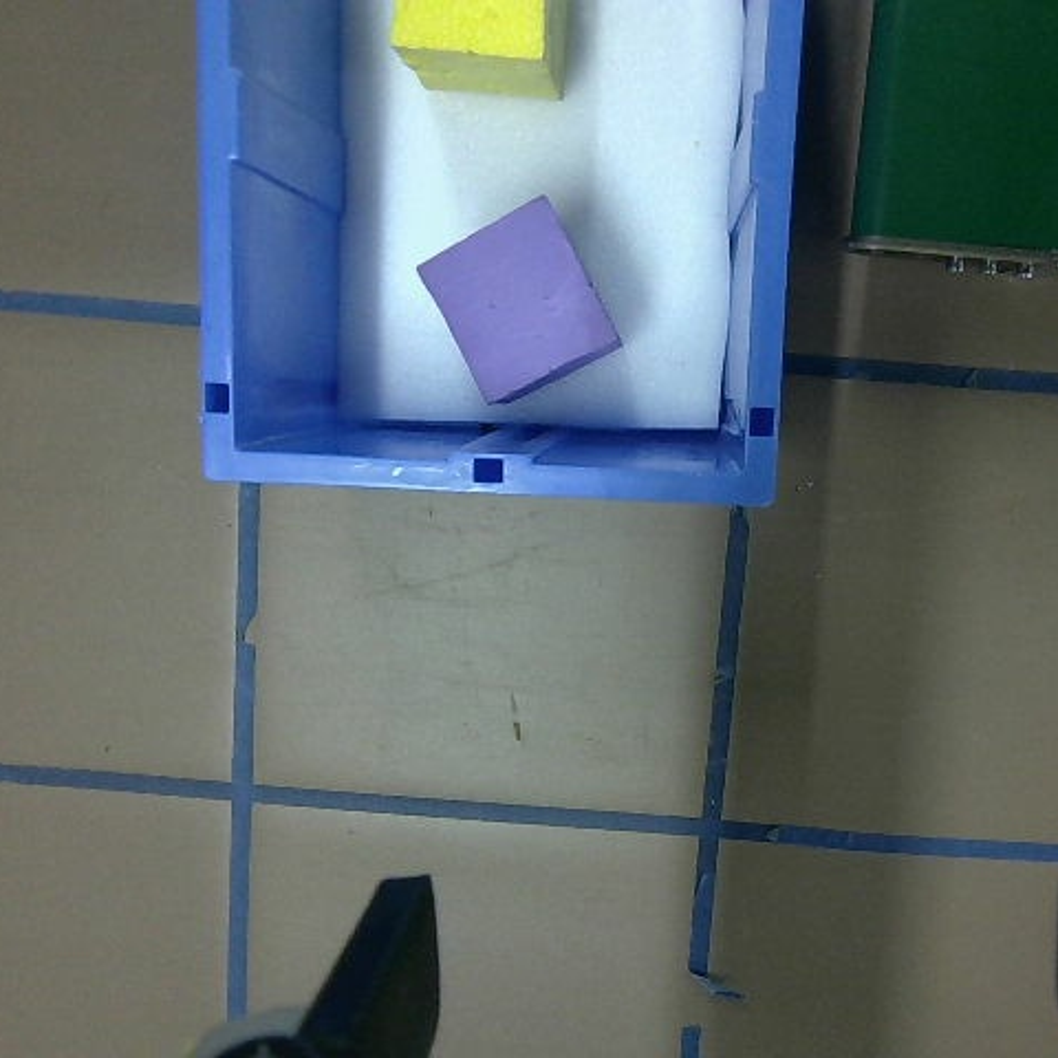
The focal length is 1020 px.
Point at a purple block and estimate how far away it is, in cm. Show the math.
Pixel: (514, 296)
Opposite edges: (480, 230), (558, 378)
Span in pixels = √((558 - 480)² + (378 - 230)²) = 167 px
Physical span ≈ 6.4 cm
Distance = focal length × physical span / span in pixels = 1020 × 6.4 / 167 = 39.1 cm
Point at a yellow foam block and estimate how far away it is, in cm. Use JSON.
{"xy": [466, 45], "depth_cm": 37.6}
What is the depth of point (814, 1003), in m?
0.54
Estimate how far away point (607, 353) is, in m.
0.45
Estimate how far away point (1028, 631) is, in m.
0.50
